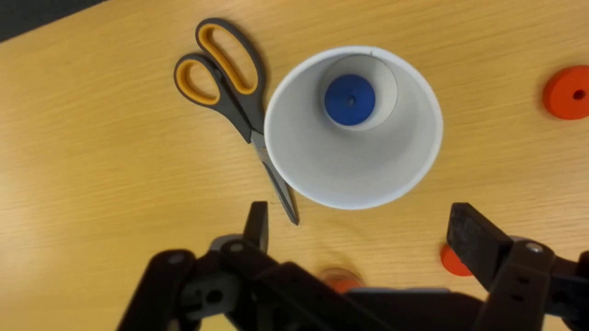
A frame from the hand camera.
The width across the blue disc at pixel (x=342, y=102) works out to 4.0 cm.
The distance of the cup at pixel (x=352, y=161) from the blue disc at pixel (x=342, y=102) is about 6.5 cm.
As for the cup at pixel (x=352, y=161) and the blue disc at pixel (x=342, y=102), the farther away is the blue disc.
